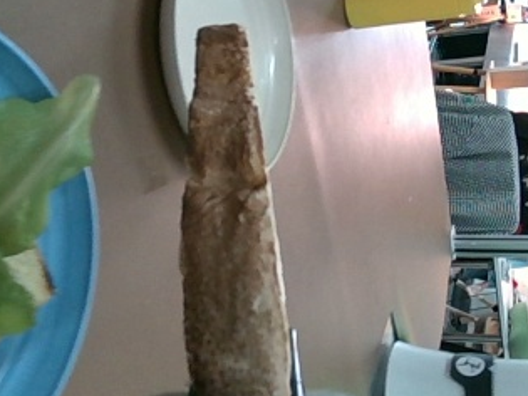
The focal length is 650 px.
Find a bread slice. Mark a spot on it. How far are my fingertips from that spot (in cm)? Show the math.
Where the fingertips would meet: at (254, 367), depth ≈ 16.4 cm
Bread slice: at (232, 264), depth ≈ 12.1 cm
Ahead = object depth − fingertip depth = 12.1 − 16.4 = -4.3 cm
Right of the fingertips ≈ -0.1 cm
Down from the fingertips ≈ -3.6 cm
Straight-line distance = √(ahead² + right² + down²) = √((-4.3)² + (-0.1)² + (-3.6)²) = 5.6 cm
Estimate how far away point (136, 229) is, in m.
0.40
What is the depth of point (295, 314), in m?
0.63
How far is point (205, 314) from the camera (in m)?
0.12
